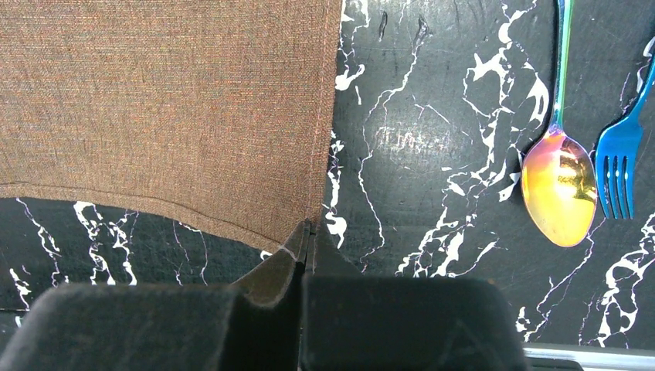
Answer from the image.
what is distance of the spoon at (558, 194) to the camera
19.0 cm
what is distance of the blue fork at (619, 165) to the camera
20.5 cm
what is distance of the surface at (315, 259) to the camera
9.7 cm
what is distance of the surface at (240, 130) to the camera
20.6 cm
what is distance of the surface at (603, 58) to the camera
18.5 cm
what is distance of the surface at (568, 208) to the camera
19.1 cm
